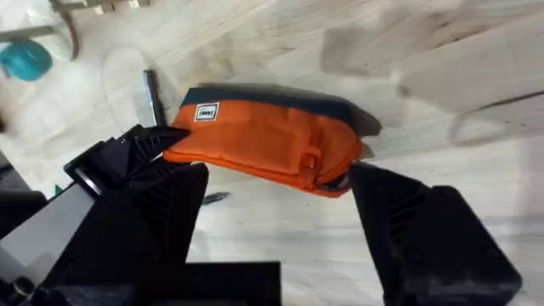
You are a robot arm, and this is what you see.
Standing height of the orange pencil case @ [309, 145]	96 millimetres.
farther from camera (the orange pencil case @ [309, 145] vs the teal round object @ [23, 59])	The teal round object.
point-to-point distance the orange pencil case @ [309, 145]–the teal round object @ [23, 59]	428 millimetres.
